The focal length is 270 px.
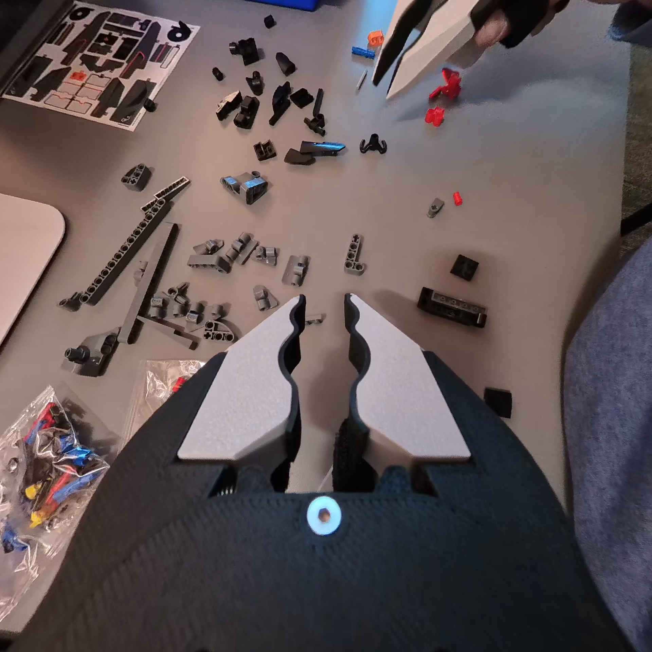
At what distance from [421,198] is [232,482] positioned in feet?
0.798

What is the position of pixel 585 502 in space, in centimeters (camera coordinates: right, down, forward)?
(15.2, 10.3, 16.0)

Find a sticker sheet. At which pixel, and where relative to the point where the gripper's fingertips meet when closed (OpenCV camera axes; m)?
(98, 59), offset (-0.238, -0.263, 0.134)

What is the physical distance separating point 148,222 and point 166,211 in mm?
18

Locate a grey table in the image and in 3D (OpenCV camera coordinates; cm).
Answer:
[388, 218], at (5.2, -8.9, 22.7)

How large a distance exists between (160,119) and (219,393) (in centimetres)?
31.3

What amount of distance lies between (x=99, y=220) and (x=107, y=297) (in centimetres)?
7.4

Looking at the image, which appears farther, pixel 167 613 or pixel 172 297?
pixel 172 297

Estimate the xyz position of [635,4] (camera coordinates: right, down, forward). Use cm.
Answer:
(23.2, -24.1, 20.5)

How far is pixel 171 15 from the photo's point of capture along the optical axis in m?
0.301

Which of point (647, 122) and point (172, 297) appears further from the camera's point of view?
point (647, 122)

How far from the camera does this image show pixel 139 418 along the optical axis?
18.7cm

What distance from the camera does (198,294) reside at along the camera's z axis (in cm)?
21.4

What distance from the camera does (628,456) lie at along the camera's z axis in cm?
14.9

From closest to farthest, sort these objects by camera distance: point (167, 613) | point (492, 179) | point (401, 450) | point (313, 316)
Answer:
point (167, 613)
point (401, 450)
point (313, 316)
point (492, 179)

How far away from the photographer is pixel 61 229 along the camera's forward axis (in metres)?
0.229

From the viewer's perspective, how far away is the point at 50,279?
221 millimetres

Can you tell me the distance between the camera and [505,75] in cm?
26.2

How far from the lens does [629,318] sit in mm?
162

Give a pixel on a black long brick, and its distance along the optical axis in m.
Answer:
[453,307], 0.198 m
